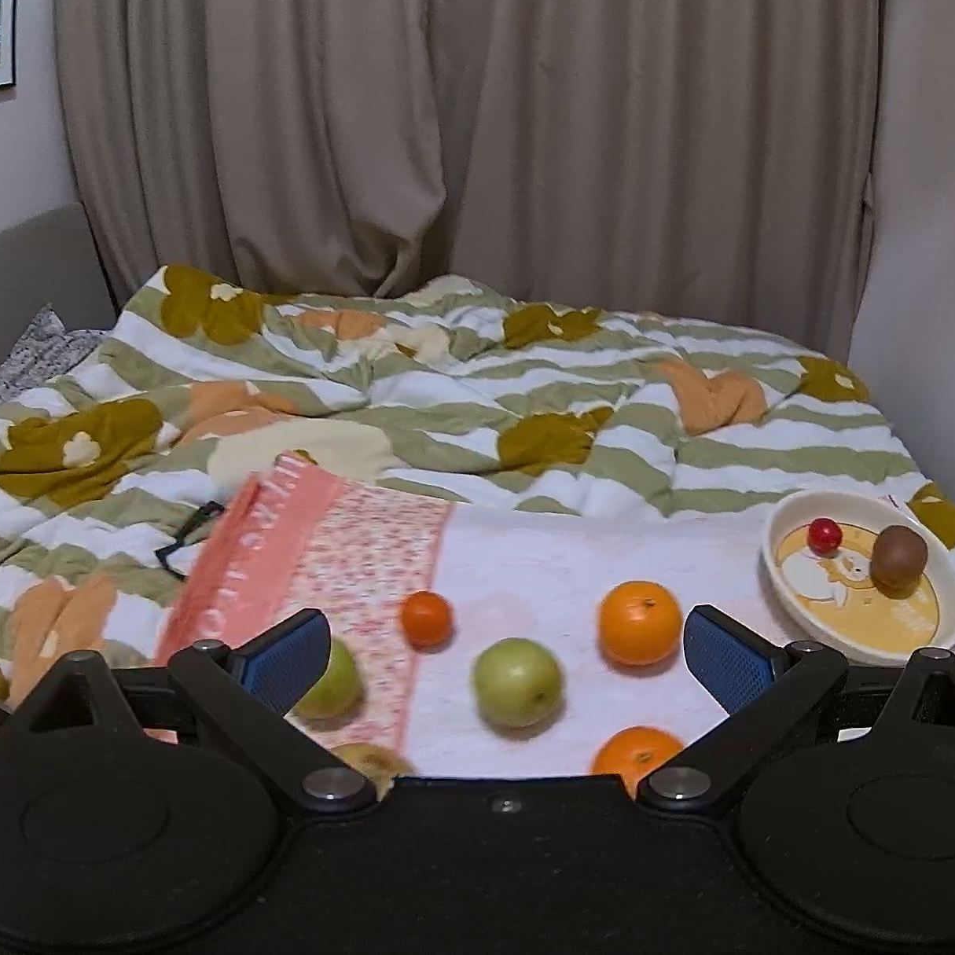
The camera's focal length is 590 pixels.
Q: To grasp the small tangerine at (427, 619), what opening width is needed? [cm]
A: Approximately 3.7 centimeters.
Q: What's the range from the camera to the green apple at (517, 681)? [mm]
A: Approximately 321 millimeters.
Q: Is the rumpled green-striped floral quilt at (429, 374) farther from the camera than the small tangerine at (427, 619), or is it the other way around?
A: The rumpled green-striped floral quilt.
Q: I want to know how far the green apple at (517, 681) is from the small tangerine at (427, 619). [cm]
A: Approximately 8.5 centimeters.
